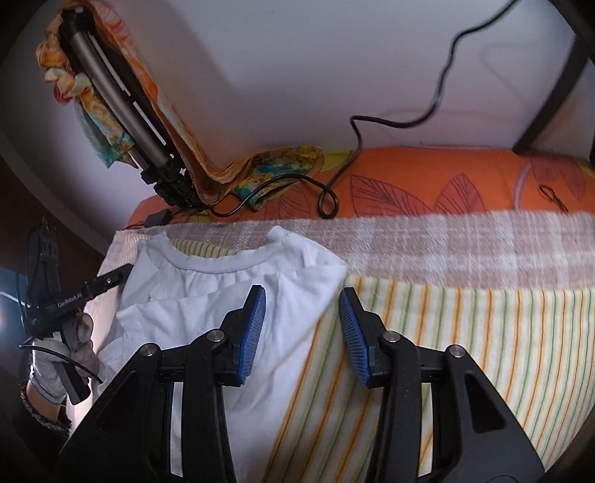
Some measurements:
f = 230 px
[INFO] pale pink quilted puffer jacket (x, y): Not in frame
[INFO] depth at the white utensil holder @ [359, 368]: White utensil holder not visible
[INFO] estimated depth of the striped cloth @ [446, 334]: 83 millimeters
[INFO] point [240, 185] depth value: 222 millimeters
